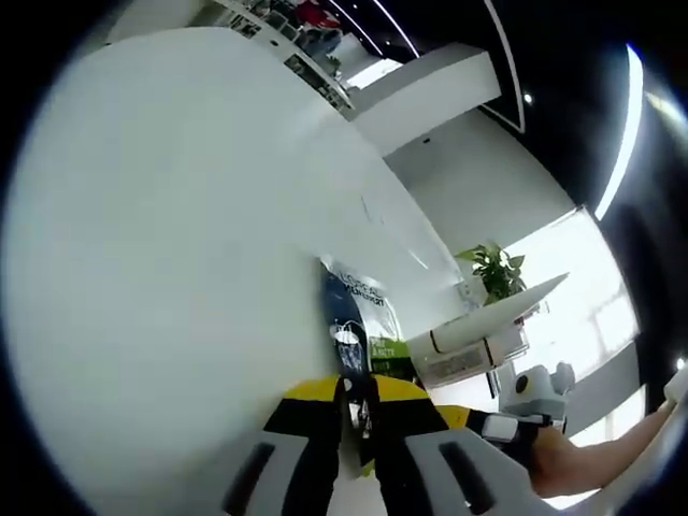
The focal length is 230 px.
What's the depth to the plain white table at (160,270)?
0.07 m
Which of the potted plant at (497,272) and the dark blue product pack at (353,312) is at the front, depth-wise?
the dark blue product pack
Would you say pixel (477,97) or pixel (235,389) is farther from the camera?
pixel (477,97)
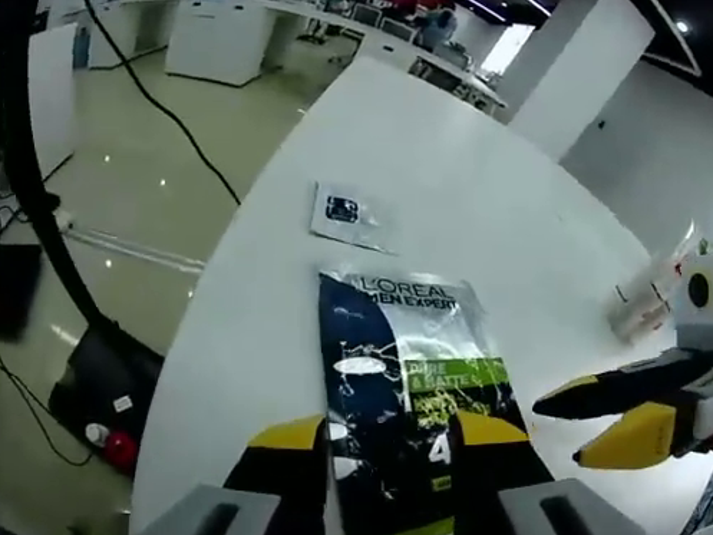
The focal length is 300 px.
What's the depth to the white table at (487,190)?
0.36 m
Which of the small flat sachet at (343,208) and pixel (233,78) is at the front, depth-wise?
the small flat sachet at (343,208)
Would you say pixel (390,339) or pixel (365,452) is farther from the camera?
pixel (390,339)
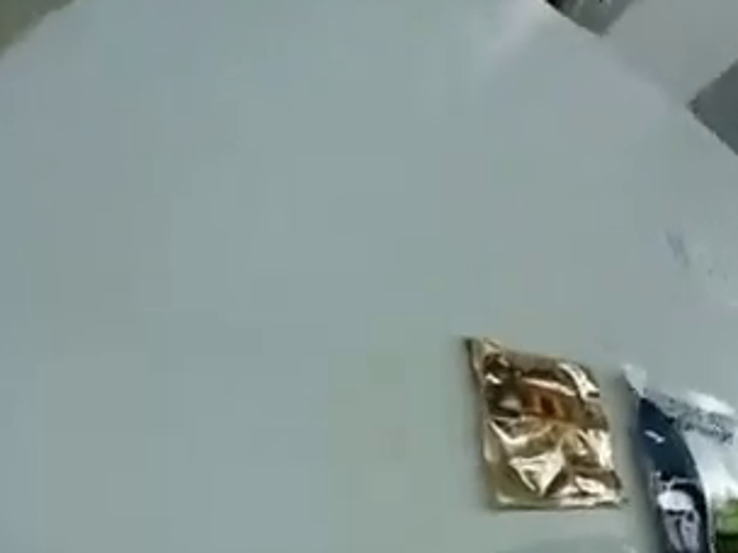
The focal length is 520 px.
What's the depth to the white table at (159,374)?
0.13 m
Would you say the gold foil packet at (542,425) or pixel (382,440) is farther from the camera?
the gold foil packet at (542,425)
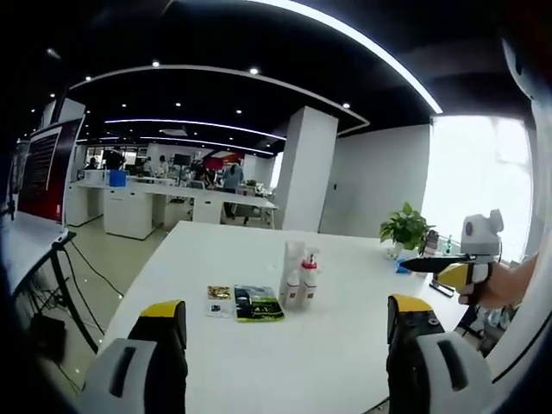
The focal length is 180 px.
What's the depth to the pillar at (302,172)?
2.86 m
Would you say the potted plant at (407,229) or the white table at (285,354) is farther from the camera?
the potted plant
